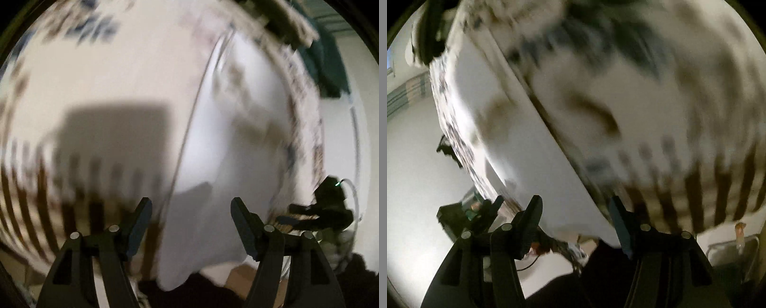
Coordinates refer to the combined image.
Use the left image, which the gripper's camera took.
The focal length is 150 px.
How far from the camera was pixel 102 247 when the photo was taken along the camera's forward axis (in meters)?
0.052

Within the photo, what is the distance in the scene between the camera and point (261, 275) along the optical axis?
0.038m

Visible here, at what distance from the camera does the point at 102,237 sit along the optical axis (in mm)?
59

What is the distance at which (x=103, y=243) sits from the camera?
5.5cm

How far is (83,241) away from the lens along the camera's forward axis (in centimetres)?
5.6

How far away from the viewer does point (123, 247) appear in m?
0.059
